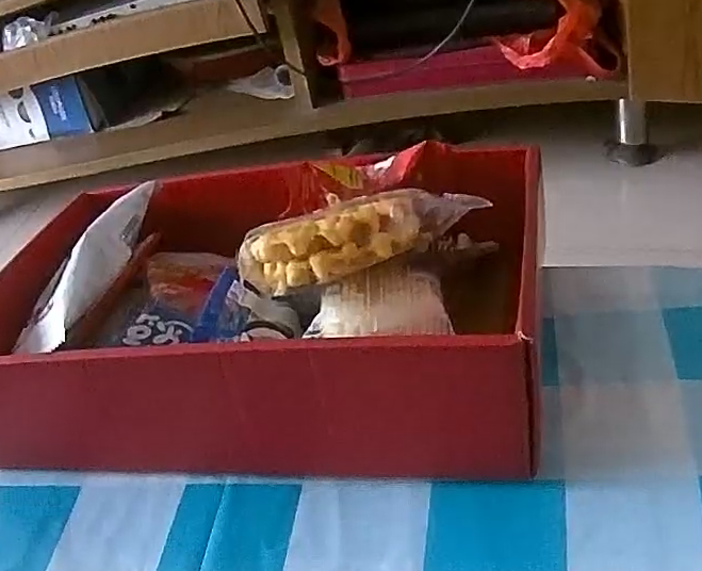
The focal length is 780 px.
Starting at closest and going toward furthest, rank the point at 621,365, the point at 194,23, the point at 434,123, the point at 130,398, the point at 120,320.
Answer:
the point at 130,398 < the point at 621,365 < the point at 120,320 < the point at 194,23 < the point at 434,123

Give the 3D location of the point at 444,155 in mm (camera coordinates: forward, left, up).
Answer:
(417, -49, 70)

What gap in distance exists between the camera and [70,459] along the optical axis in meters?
0.35

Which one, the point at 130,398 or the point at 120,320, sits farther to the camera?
the point at 120,320

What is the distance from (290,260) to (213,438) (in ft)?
0.28

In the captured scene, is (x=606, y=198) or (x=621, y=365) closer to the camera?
(x=621, y=365)

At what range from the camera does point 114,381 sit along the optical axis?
0.32 metres

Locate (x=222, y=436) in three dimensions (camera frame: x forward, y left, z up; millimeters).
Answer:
(322, 53, -62)

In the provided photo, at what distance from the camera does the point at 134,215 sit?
0.43 meters

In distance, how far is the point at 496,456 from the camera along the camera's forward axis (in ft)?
0.98

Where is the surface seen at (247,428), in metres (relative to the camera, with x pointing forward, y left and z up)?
(0.316, 0.042, -0.057)

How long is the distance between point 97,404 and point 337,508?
11.2 centimetres

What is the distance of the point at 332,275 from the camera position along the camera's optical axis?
351mm

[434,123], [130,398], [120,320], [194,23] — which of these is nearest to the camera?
[130,398]

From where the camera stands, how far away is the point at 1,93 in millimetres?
1047

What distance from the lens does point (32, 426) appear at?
0.34 metres

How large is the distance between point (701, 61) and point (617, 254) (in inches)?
9.94

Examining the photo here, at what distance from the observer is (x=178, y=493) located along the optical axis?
0.34 m

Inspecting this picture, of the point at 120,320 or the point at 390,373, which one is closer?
the point at 390,373

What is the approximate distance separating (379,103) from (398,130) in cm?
13.9

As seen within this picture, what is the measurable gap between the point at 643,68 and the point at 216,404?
2.415 ft

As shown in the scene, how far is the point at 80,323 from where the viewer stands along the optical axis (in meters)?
0.37

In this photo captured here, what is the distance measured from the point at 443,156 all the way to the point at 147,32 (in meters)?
0.65
